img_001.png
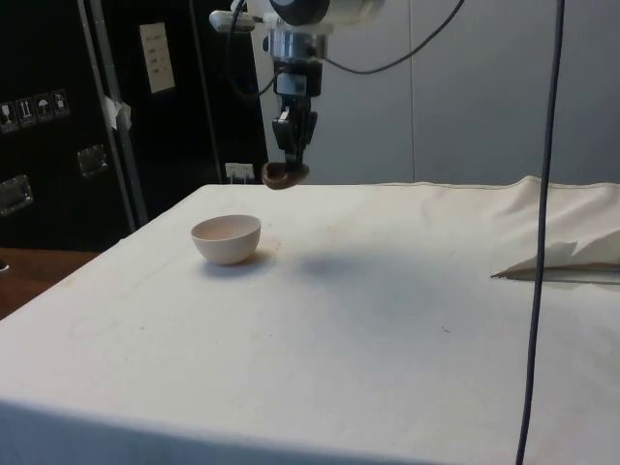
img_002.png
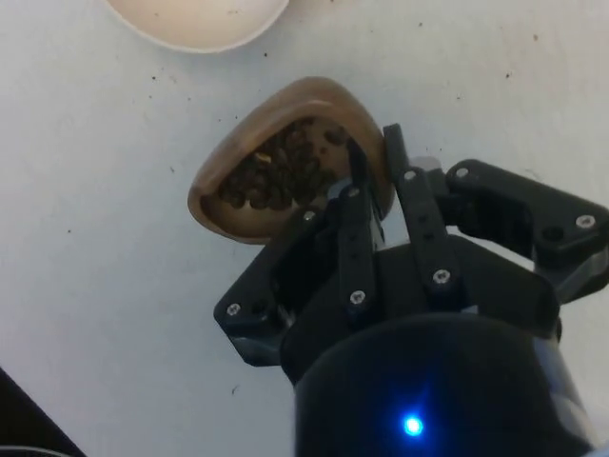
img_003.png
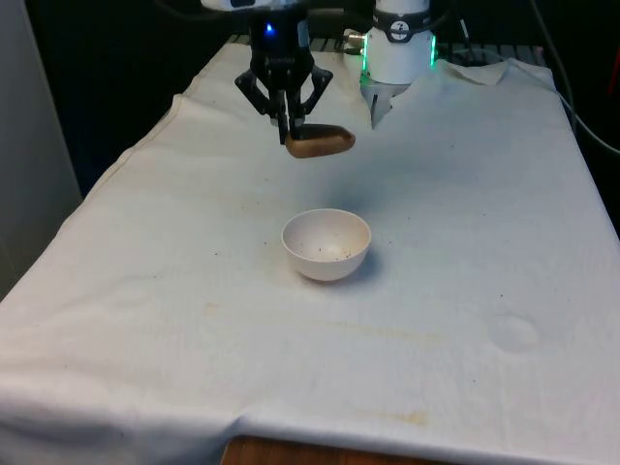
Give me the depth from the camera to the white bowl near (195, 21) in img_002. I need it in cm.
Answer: 34.0 cm.
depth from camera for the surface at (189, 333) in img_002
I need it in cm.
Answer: 54.1 cm.
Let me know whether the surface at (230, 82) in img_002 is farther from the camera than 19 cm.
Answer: Yes.
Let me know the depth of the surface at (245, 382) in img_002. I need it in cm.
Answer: 57.3 cm.
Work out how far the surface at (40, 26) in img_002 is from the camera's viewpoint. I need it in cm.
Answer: 38.4 cm.
